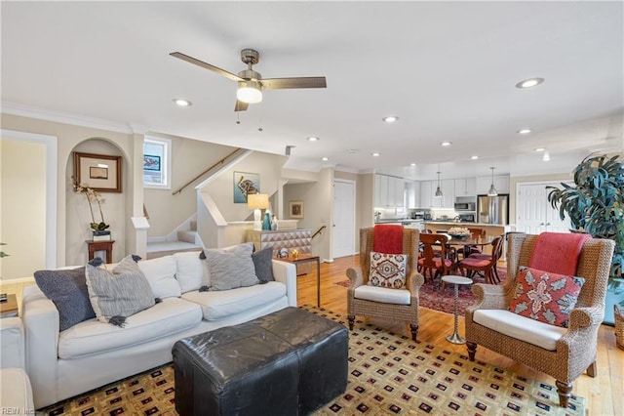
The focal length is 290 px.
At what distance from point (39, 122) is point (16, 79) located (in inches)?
40.2

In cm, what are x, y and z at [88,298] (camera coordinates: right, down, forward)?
(-170, 68, 222)

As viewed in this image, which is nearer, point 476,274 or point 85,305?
point 85,305

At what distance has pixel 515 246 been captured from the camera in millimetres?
2760

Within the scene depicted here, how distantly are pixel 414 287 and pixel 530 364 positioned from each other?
1.09 meters

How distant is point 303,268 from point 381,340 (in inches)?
119

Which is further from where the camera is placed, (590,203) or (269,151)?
(269,151)

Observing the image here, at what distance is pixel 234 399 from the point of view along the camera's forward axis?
1520 mm

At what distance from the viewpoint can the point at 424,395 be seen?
2074 mm

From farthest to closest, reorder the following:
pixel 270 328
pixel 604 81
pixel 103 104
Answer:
pixel 103 104 > pixel 604 81 > pixel 270 328

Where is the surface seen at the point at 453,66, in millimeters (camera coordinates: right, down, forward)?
(1083, -1076, 2236)

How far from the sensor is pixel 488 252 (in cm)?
770

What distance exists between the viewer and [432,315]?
3605 mm

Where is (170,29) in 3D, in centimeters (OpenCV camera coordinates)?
(-88, -110, 182)

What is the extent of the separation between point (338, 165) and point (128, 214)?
4719 mm

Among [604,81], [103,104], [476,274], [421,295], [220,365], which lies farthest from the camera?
[476,274]

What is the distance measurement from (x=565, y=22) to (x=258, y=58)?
190cm

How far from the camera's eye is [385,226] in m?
3.59

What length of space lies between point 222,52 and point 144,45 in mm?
512

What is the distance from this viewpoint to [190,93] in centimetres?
284

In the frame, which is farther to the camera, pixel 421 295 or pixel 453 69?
pixel 421 295

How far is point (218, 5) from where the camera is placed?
1.58m

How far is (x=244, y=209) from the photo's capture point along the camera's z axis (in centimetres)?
708
